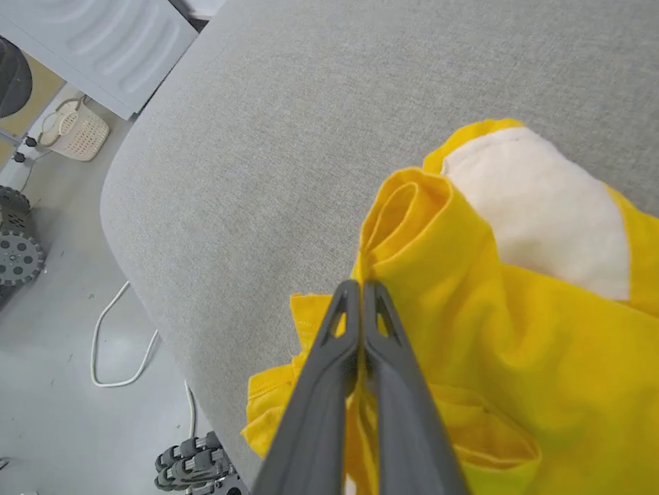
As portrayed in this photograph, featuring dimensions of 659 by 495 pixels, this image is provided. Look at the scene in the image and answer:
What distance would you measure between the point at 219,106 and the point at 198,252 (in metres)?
0.12

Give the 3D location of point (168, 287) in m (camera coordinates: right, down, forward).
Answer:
(-0.115, 0.029, 0.266)

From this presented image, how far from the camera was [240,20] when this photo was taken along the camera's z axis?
0.33 m

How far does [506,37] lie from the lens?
0.562 ft

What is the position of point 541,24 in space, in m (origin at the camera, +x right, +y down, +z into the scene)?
(0.105, -0.111, 0.164)

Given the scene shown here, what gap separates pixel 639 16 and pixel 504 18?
0.06m

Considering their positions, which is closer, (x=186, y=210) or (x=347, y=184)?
(x=347, y=184)

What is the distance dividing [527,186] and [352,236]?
0.286 feet

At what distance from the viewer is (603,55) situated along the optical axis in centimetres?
14.1

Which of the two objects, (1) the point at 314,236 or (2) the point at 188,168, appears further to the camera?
(2) the point at 188,168

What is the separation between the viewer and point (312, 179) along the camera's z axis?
208 millimetres

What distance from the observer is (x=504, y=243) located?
0.387 feet

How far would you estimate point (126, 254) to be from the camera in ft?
1.02

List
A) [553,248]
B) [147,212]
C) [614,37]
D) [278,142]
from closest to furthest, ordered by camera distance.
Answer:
[553,248] < [614,37] < [278,142] < [147,212]

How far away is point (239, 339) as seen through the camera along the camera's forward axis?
0.21 m

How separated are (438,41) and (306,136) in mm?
94

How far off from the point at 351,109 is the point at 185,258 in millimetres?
155

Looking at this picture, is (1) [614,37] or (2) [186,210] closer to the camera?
(1) [614,37]

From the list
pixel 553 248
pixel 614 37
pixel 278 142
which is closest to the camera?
pixel 553 248

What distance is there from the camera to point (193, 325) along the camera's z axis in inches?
9.51

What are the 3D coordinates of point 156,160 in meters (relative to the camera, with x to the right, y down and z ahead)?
(-0.151, -0.076, 0.323)

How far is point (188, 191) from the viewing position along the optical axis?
0.916 feet

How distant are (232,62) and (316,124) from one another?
14.0cm
